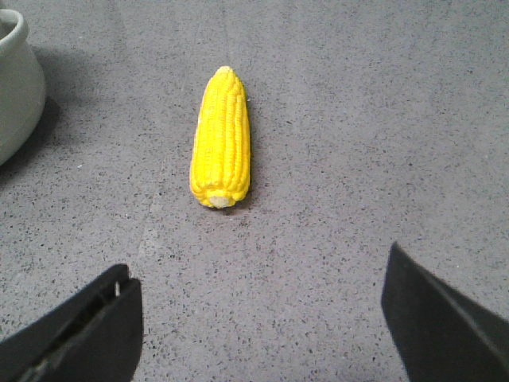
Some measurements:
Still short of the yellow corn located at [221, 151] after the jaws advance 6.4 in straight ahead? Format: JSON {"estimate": true}
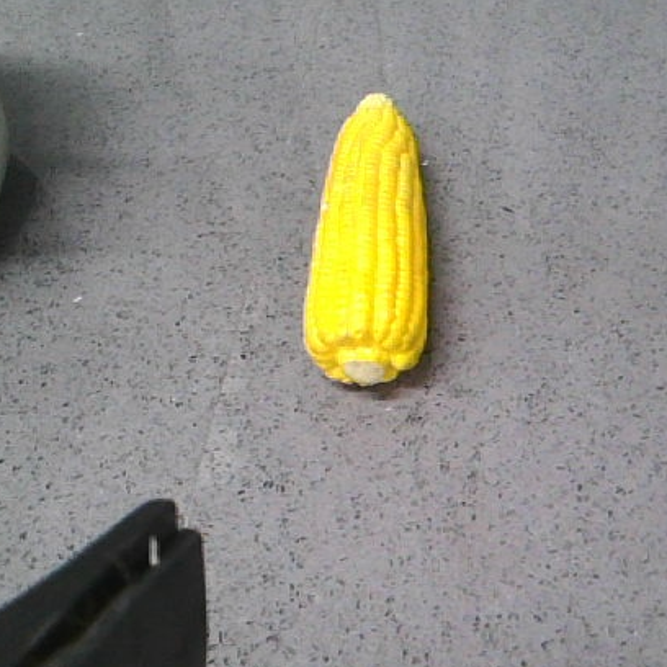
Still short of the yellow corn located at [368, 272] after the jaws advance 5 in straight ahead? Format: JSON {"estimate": true}
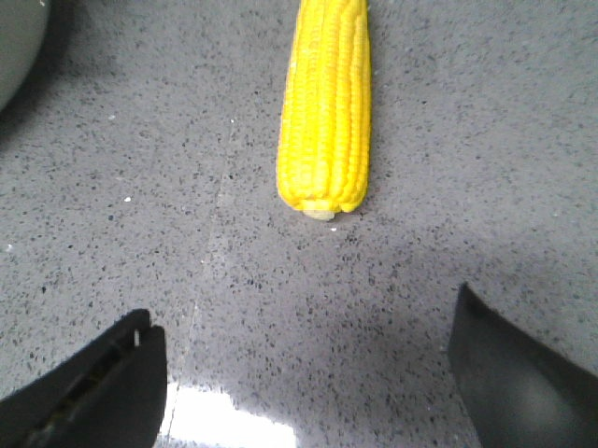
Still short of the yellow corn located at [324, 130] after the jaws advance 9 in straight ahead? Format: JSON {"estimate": false}
